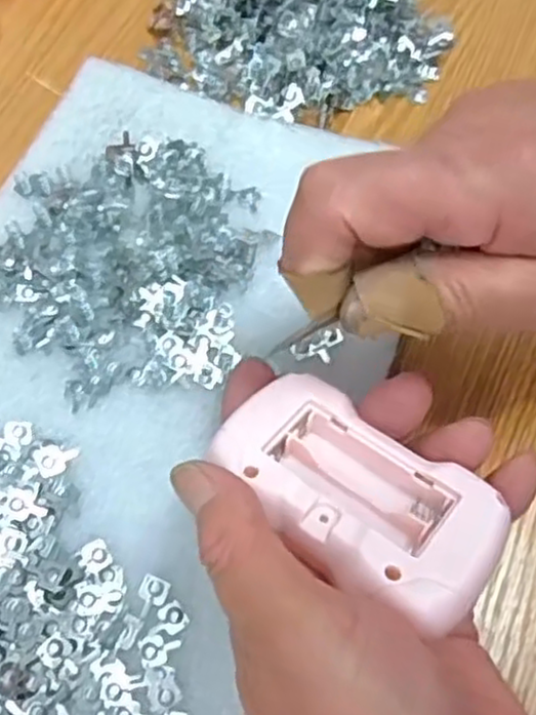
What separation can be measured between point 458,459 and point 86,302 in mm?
158

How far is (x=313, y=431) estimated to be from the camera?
0.243 m

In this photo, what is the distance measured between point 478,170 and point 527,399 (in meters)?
0.130

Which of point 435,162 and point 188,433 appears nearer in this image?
point 435,162

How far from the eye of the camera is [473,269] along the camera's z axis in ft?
0.672

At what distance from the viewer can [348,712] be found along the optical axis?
6.66 inches

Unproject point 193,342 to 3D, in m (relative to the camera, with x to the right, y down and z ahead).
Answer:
(-0.030, -0.006, 0.292)

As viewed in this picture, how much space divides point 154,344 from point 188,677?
0.123 m

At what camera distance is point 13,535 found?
252 millimetres

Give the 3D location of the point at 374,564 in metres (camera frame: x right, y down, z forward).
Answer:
(0.028, 0.055, 0.201)

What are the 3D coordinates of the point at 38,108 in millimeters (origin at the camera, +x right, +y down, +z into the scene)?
(-114, -123, 363)

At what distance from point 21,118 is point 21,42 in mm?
59

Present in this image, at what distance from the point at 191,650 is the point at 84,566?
46 mm

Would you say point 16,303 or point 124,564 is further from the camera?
point 16,303

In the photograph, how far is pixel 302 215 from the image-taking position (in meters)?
0.199

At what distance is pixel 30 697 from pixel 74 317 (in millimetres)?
142

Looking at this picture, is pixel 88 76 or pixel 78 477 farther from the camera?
pixel 88 76

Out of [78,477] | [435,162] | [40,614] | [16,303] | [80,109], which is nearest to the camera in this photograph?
[435,162]

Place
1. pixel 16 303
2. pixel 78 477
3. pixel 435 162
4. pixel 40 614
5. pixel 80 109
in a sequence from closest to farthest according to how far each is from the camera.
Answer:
pixel 435 162, pixel 40 614, pixel 78 477, pixel 16 303, pixel 80 109

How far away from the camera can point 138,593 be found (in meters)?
0.248

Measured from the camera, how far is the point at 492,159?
194 millimetres

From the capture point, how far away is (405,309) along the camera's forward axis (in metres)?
0.209

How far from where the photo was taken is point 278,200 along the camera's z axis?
1.084ft
